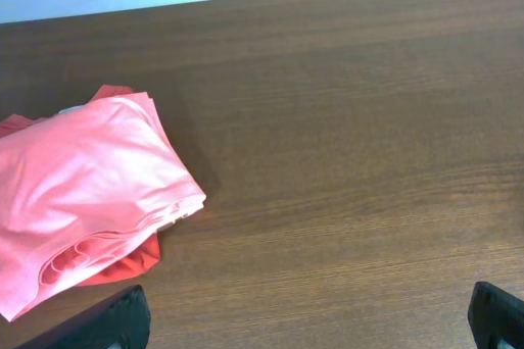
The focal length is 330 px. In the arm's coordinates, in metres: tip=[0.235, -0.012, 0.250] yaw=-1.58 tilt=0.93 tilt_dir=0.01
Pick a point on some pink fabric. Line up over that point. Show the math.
Pink fabric: pixel (89, 183)
Going straight down, the gripper lands at: (317, 337)
Offset right in the picture ~ -0.225 m
Offset up in the picture ~ 0.134 m
Picture right, in the arm's axes = (cos(yaw), sin(yaw)) = (cos(-1.58), sin(-1.58)) = (-0.009, -1.000)
Picture up, in the arm's axes = (-sin(yaw), cos(yaw)) = (1.000, -0.009)
Move = offset right * picture right + offset up * picture up = -0.225 * (-0.009, -1.000) + 0.134 * (1.000, -0.009) = (0.136, 0.224) m
Goal = tip + move = (0.235, -0.012) + (0.136, 0.224) = (0.371, 0.212) m
Length of the move = sqrt(0.136**2 + 0.224**2) = 0.262 m
Lined up before moving (within 0.02 m)? 0.262 >= 0.02, so no
